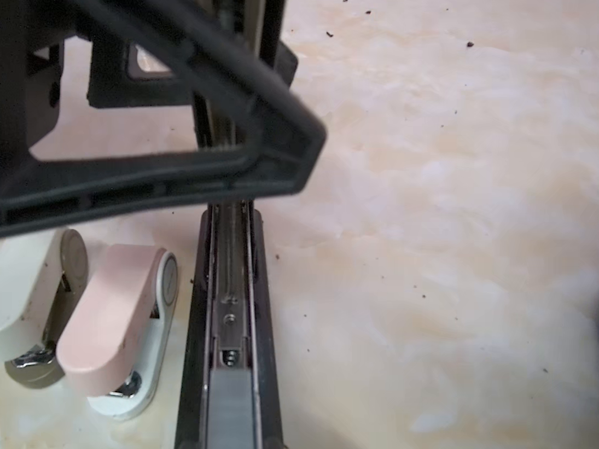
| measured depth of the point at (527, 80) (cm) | 29.7 |
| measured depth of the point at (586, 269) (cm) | 19.7 |
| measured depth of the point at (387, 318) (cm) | 17.0 |
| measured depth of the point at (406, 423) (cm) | 14.3 |
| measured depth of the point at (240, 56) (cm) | 6.4 |
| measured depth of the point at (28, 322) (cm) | 11.4 |
